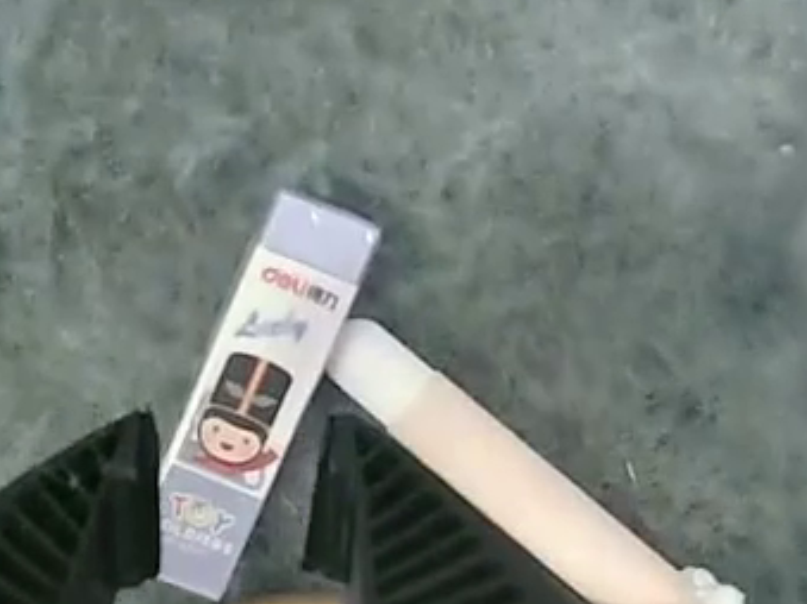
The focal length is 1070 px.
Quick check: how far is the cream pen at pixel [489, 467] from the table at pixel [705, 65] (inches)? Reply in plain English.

Straight-line distance, the cream pen at pixel [489, 467] to the table at pixel [705, 65]: 2.6 in.

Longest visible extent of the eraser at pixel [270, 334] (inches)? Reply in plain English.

The span of the eraser at pixel [270, 334] along its longest direction is 2.4 in.

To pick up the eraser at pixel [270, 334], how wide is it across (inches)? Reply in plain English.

Edge to edge, the eraser at pixel [270, 334] spans 0.6 in.

